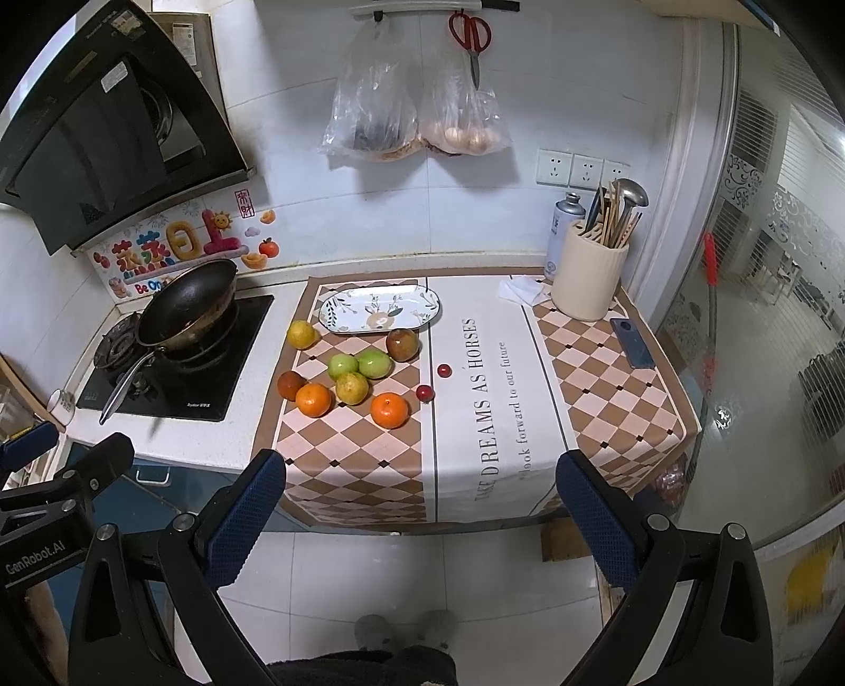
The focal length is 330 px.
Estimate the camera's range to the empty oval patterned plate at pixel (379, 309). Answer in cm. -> The empty oval patterned plate at pixel (379, 309) sits about 76.5 cm away.
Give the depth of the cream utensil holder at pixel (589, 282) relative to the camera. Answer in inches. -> It's 25.2 in away.
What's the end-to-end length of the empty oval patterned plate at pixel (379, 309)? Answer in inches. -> My estimate is 11.3 in.
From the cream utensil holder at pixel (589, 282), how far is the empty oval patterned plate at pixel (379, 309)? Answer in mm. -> Straight line: 491 mm.
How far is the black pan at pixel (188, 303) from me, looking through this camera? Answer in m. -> Approximately 0.728 m.
